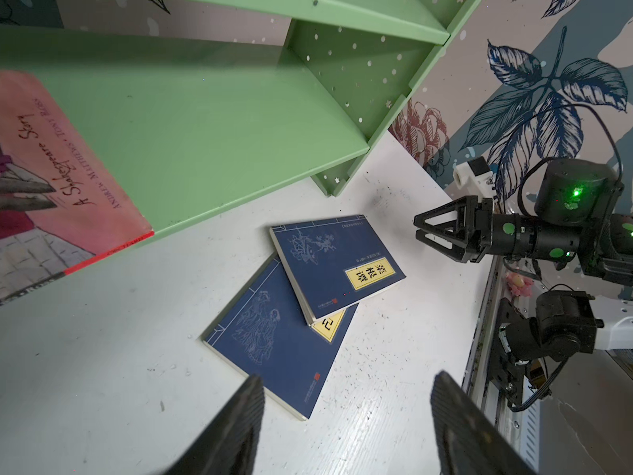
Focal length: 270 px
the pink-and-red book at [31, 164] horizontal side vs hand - Left.
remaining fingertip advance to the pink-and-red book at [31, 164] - 3.7 in.
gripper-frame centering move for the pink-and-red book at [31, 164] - Left 7.3 in; up 2.0 in.
